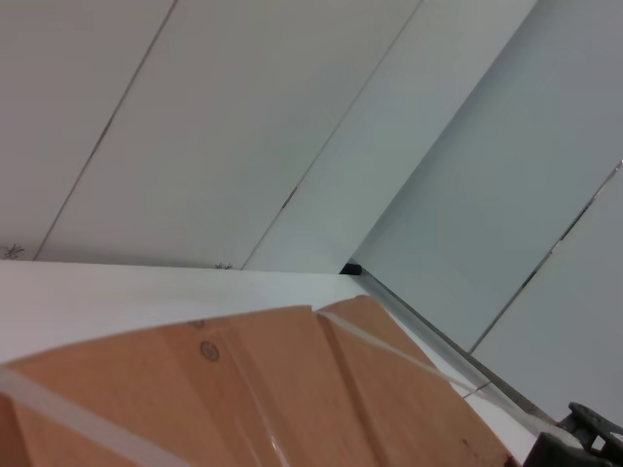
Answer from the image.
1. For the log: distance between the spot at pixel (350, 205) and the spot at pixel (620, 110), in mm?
550 mm
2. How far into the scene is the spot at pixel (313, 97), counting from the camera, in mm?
906 mm
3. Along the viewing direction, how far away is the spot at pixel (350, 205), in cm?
121.2 cm
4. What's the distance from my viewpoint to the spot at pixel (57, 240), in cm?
75.5 cm
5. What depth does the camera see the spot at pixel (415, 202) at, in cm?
136.3 cm
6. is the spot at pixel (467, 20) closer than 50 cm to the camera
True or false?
false
